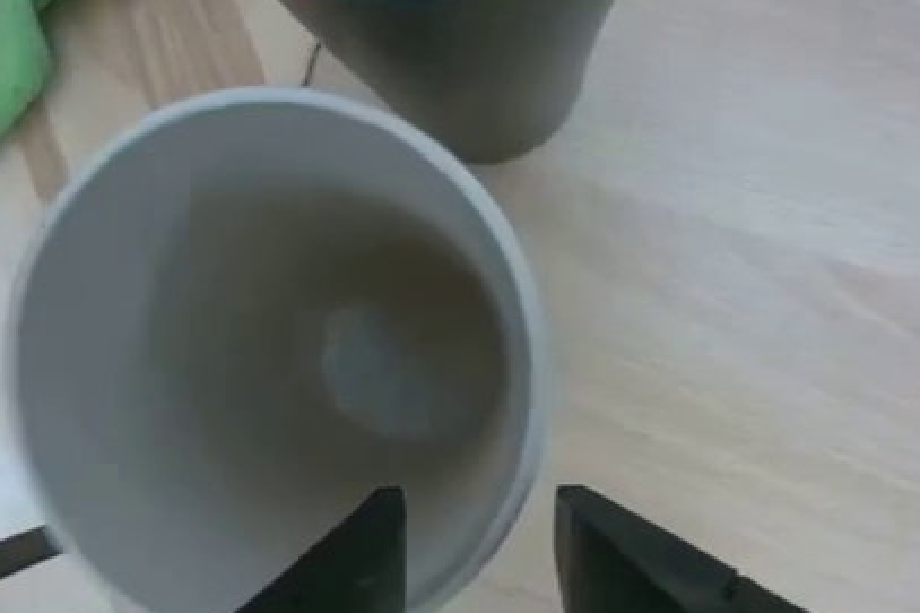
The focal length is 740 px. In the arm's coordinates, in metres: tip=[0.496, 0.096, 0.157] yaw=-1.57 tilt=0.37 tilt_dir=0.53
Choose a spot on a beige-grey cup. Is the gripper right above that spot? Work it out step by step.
Beige-grey cup: pixel (274, 360)
Spot straight below the gripper: (480, 511)
Error right in the image ~ -0.065 m
Error up in the image ~ 0.022 m
Image right, in the arm's axes = (cos(yaw), sin(yaw)) = (cos(-1.57), sin(-1.57)) = (0.001, -1.000)
Image up, in the arm's axes = (-sin(yaw), cos(yaw)) = (1.000, 0.001)
Move = error right * image right + error up * image up = -0.065 * (0.001, -1.000) + 0.022 * (1.000, 0.001) = (0.022, 0.065) m
Goal = tip + move = (0.496, 0.096) + (0.022, 0.065) = (0.518, 0.161) m
Length of the move = sqrt(0.022**2 + 0.065**2) = 0.069 m
Lined up (within 0.02 m)? 0.069 >= 0.02, so no
